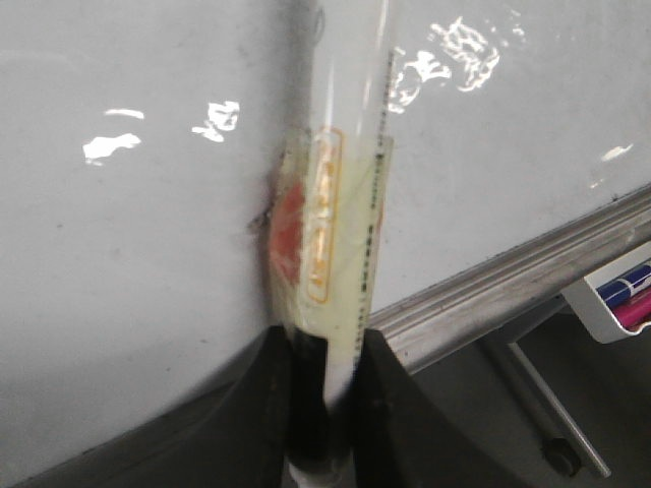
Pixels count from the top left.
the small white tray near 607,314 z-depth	34.2 cm
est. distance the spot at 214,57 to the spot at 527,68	9.3 cm
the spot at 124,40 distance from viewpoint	9.7 cm
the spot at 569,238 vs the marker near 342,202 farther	The spot at 569,238
